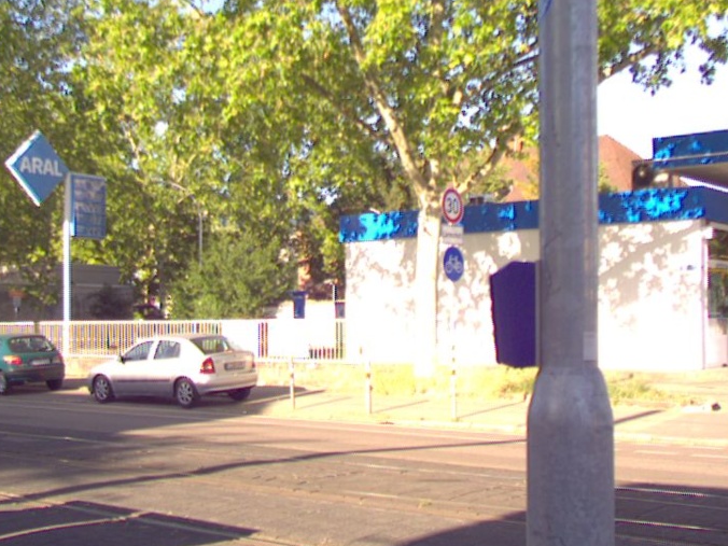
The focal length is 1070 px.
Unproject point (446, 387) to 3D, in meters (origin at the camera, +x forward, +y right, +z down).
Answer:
(21.10, 1.58, 2.17)

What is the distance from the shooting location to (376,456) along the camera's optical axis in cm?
1147

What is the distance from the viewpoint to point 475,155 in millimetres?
19455

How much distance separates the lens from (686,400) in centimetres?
1807

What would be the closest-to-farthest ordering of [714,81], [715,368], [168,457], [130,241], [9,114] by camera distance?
[168,457]
[714,81]
[715,368]
[9,114]
[130,241]

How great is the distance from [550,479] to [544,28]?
8.09 metres

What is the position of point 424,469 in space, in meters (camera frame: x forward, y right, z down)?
(10.15, 0.57, 1.80)

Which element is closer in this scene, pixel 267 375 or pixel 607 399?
pixel 607 399

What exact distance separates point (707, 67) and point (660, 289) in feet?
16.0

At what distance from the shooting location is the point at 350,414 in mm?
19195

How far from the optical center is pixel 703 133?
2314cm

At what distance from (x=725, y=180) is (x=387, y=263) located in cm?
839

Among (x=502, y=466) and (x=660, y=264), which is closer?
(x=502, y=466)

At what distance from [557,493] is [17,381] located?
18.9 meters

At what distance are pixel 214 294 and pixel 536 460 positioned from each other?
21.9 metres

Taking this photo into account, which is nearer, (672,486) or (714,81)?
(672,486)

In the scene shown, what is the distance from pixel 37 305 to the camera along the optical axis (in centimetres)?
5078

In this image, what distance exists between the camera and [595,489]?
8.99 meters

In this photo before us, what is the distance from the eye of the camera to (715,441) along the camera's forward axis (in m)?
14.9

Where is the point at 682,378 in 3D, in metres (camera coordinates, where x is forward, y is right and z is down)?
(22.66, 6.51, 2.13)

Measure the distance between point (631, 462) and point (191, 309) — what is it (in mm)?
26466

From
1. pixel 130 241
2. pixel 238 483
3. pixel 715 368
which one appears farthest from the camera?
pixel 130 241

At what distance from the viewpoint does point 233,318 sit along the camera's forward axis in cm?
3171
